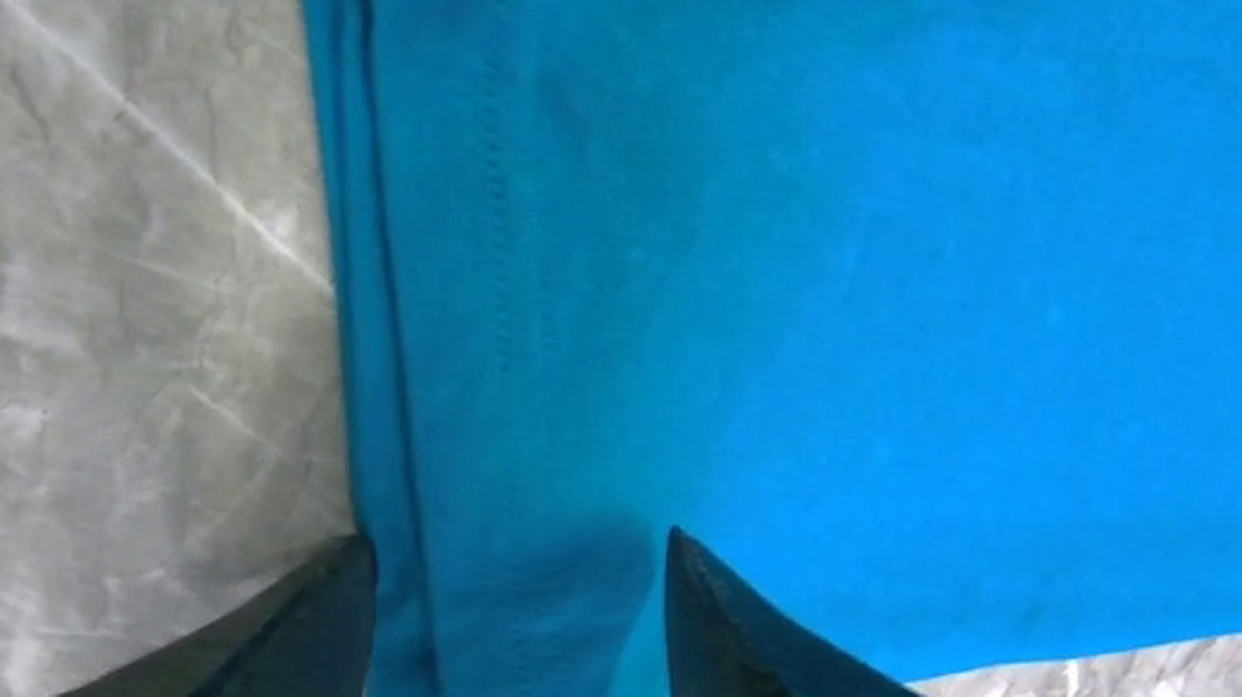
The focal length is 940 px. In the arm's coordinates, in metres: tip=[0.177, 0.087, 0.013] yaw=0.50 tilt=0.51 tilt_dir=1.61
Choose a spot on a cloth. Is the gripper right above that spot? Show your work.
Cloth: pixel (817, 220)
Where the gripper would land: (509, 545)
Error right in the image ≈ 0.050 m
Error up in the image ≈ 0.049 m
Image right, in the arm's axes = (cos(yaw), sin(yaw)) = (cos(0.50), sin(0.50)) = (0.878, 0.479)
Image up, in the arm's axes = (-sin(yaw), cos(yaw)) = (-0.479, 0.878)
Move = error right · image right + error up · image up = 0.050 · (0.878, 0.479) + 0.049 · (-0.479, 0.878) = (0.020, 0.067) m
New position = tip + move = (0.177, 0.087) + (0.020, 0.067) = (0.197, 0.154) m
Distance to move = √(0.020² + 0.067²) = 0.070 m
Lined up (within 0.02 m)? 0.070 ≥ 0.02, so no
